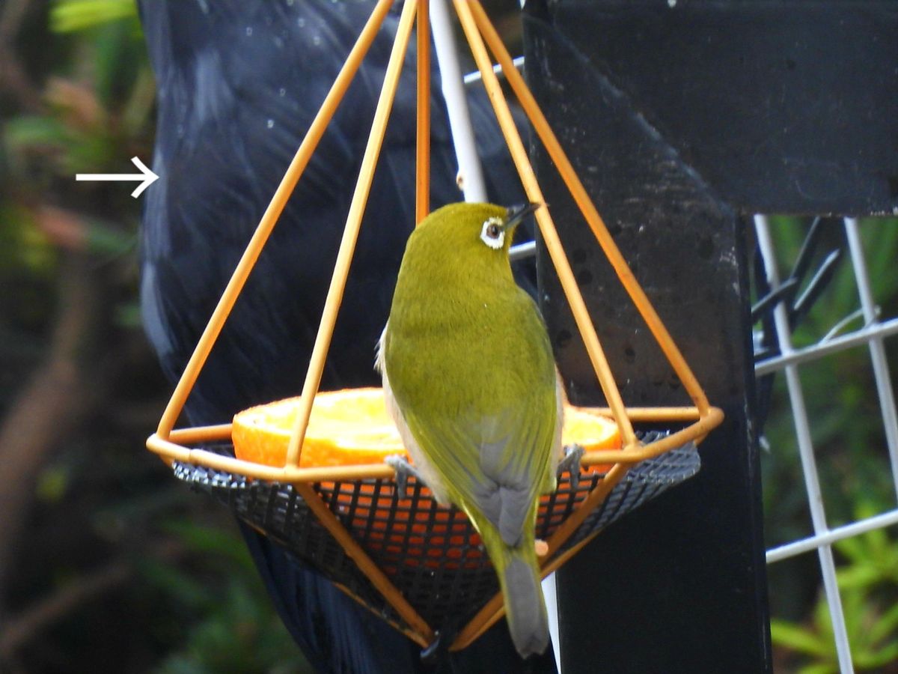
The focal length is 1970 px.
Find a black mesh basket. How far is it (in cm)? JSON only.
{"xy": [422, 531], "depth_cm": 44.6}
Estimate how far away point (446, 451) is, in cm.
43.0
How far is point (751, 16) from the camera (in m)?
0.472
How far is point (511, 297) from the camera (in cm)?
45.4
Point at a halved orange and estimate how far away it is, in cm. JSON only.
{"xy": [365, 428], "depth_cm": 48.3}
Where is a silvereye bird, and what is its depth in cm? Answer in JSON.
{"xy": [477, 394], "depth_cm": 43.9}
